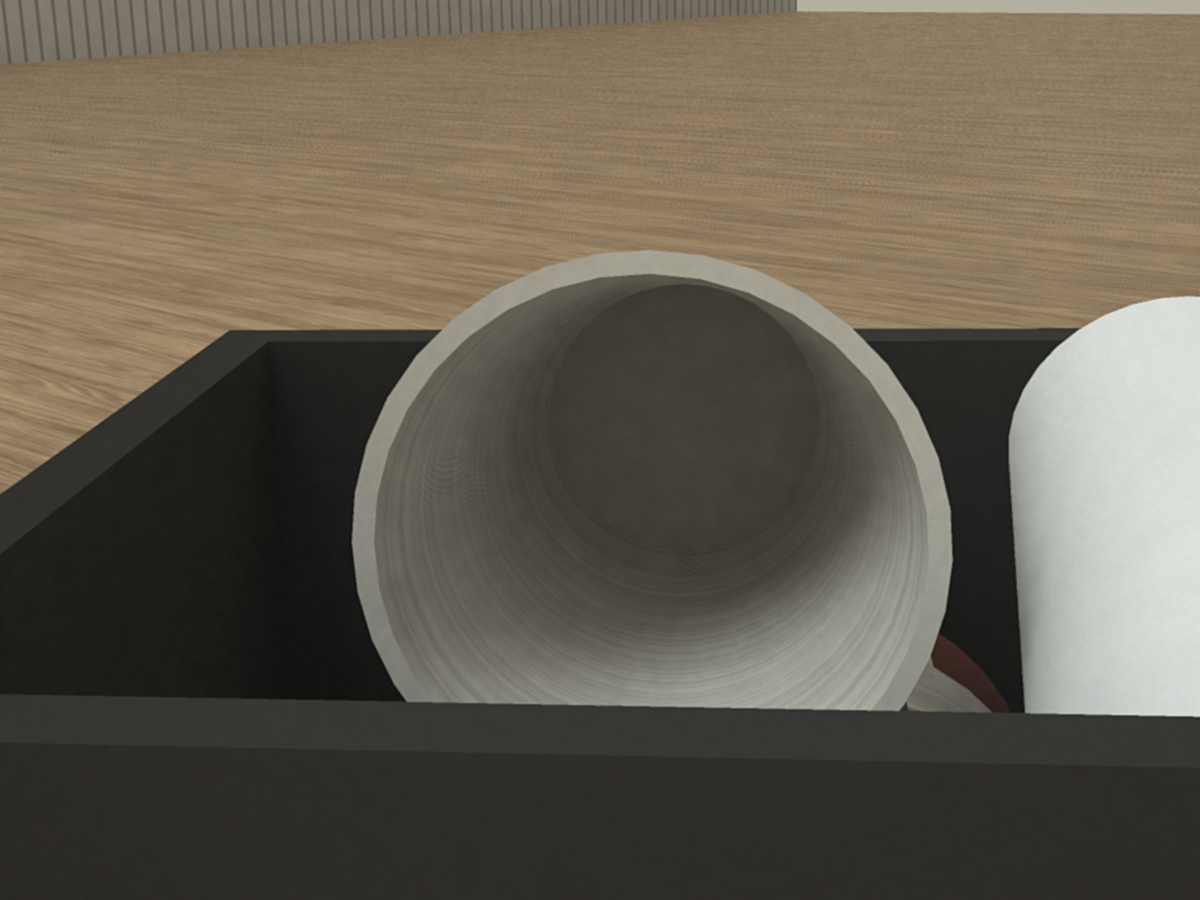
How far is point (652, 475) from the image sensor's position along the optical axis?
0.317m

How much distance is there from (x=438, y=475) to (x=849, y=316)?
2.361 ft

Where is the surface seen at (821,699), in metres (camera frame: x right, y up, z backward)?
(0.031, -0.035, -0.242)

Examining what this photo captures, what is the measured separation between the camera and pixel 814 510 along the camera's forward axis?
0.298m

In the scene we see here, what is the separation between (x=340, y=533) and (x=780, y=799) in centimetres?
21.3

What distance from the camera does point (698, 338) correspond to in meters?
0.311

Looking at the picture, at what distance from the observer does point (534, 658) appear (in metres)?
0.263

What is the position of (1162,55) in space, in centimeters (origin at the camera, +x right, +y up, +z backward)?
(99.8, 70.0, -304.0)

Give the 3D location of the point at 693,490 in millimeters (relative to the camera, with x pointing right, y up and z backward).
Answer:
(17, -7, -317)

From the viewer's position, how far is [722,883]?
0.568 ft

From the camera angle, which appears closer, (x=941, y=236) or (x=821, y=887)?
(x=821, y=887)

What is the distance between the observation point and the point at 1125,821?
0.167 m

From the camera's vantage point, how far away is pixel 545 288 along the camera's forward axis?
0.219 metres

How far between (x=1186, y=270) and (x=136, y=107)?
1.751m

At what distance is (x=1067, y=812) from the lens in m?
0.168

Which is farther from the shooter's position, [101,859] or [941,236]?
[941,236]

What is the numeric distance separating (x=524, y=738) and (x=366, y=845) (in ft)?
0.065

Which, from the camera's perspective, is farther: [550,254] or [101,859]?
[550,254]

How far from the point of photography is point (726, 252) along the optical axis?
45.66 inches

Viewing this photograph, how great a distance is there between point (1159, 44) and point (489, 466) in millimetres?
3375
